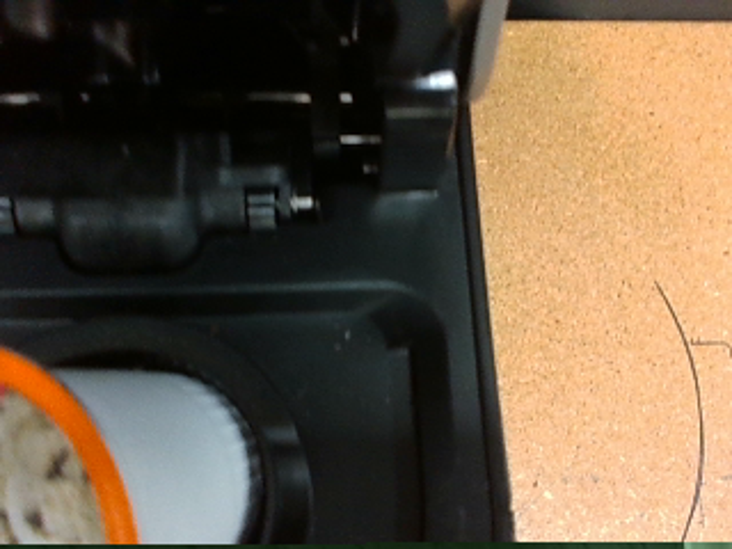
<question>whats closer to the camera the spot at [426, 399] or the spot at [536, 174]</question>
<answer>spot at [426, 399]</answer>
<question>distance from camera to the spot at [611, 193]? Answer in m.</question>
<answer>0.432</answer>
<question>Depth to the spot at [504, 234], please. Answer in m.</question>
<answer>0.419</answer>
